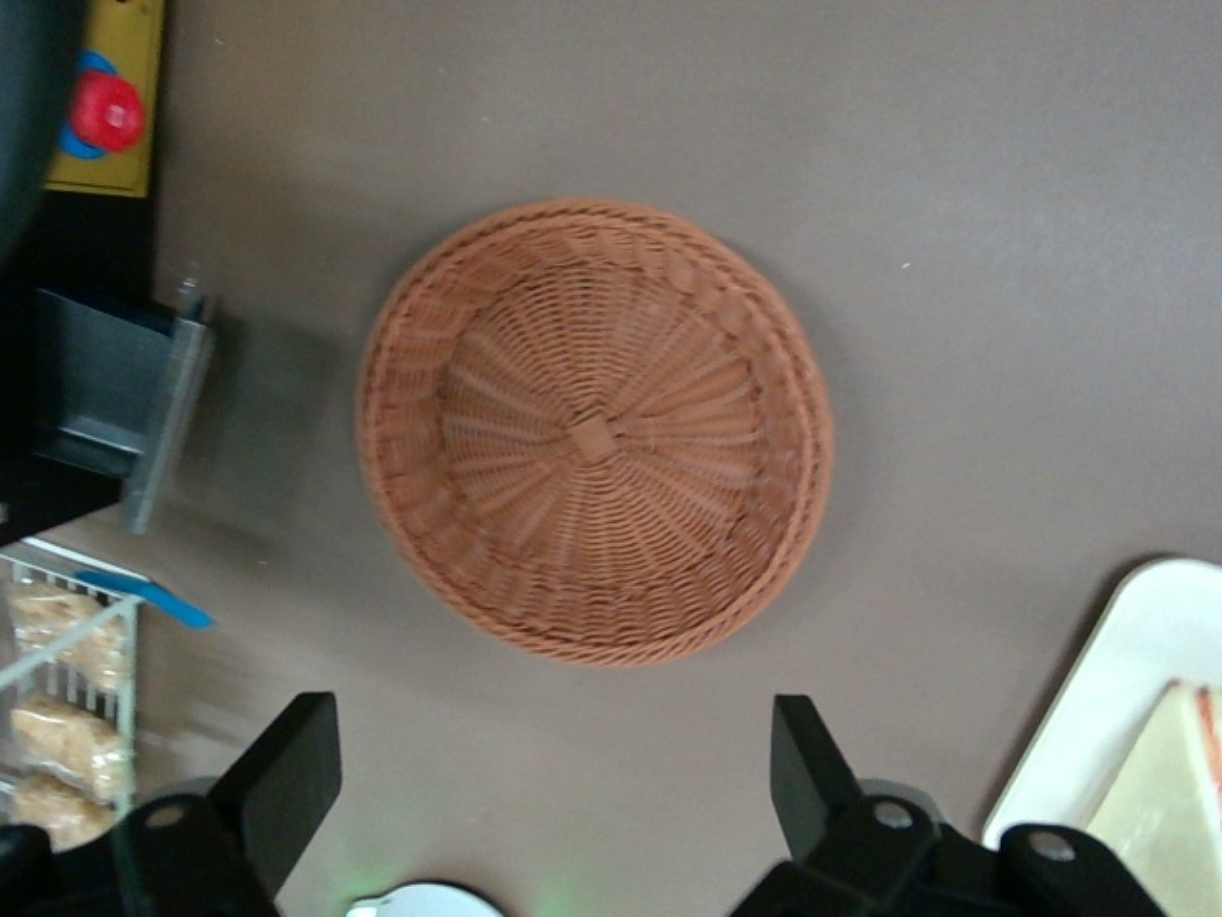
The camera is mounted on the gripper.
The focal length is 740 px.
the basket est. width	29.0 cm
